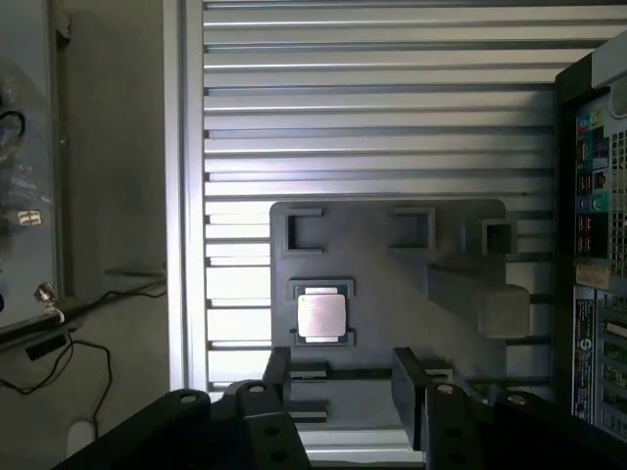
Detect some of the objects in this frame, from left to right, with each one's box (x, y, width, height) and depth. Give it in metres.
black cable: [0, 339, 73, 57]; 1.208 m
silver CPU chip: [298, 293, 49, 50]; 0.338 m

